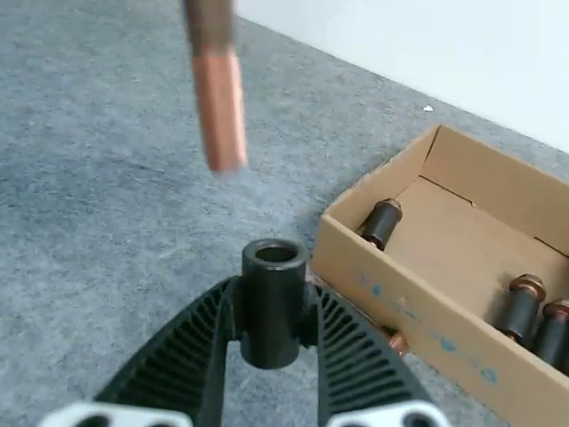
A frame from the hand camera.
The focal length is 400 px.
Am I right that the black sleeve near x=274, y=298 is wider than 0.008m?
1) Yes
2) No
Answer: 1
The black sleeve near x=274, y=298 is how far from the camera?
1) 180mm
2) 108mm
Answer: 2
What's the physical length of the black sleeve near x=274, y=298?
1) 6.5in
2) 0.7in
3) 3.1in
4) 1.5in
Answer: 4
